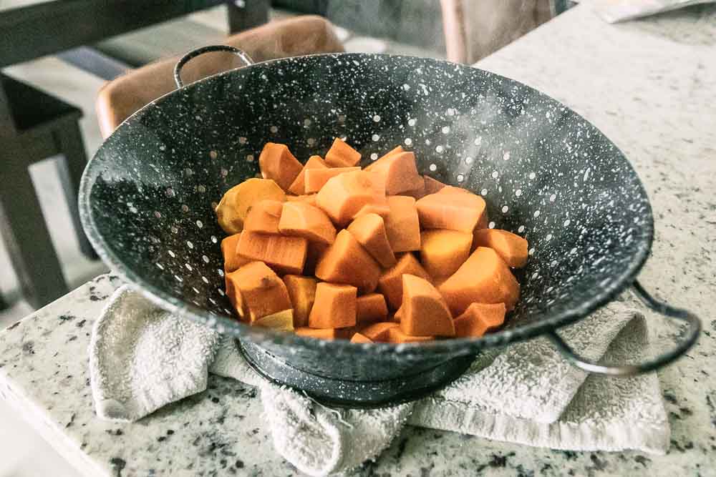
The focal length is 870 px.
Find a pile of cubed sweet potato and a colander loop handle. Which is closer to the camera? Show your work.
Pile of cubed sweet potato: pixel (364, 250), depth ≈ 45.4 cm
Colander loop handle: pixel (649, 363), depth ≈ 37.1 cm
Depths: 37.1 < 45.4
Answer: colander loop handle
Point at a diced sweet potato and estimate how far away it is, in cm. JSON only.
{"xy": [480, 282], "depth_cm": 44.3}
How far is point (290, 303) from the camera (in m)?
0.443
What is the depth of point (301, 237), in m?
0.457
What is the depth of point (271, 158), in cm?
52.2
